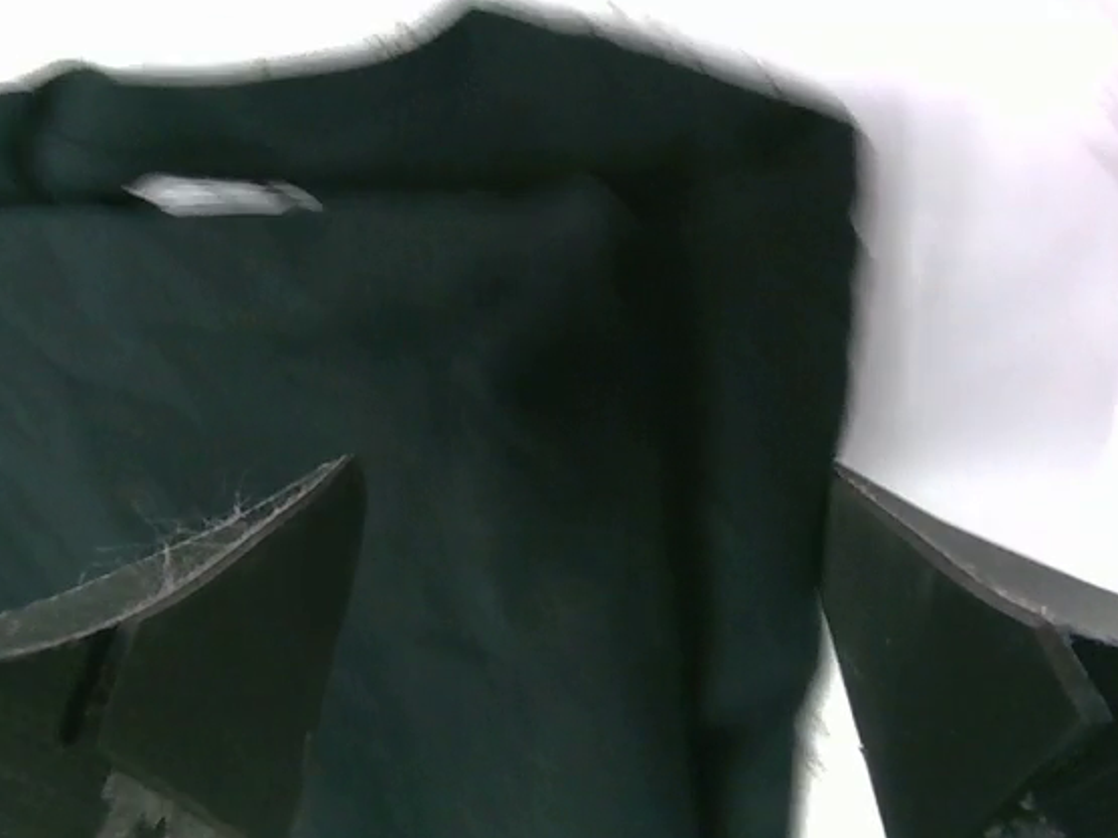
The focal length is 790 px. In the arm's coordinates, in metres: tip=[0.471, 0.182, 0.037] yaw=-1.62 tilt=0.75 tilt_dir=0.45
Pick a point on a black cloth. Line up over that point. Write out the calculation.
Black cloth: at (563, 301)
Going straight down, the gripper lands at: (611, 461)
Gap right in the picture: about -0.009 m
Gap up in the picture: about 0.033 m
Picture right, in the arm's axes = (cos(yaw), sin(yaw)) = (cos(-1.62), sin(-1.62)) = (-0.049, -0.999)
Picture up, in the arm's axes = (-sin(yaw), cos(yaw)) = (0.999, -0.049)
Move = gap right * picture right + gap up * picture up = -0.009 * (-0.049, -0.999) + 0.033 * (0.999, -0.049) = (0.033, 0.007) m
New position = tip + move = (0.471, 0.182) + (0.033, 0.007) = (0.504, 0.189) m
Distance to move = sqrt(0.033^2 + 0.007^2) = 0.034 m
Lined up before moving (within 0.02 m)? 0.034 >= 0.02, so no
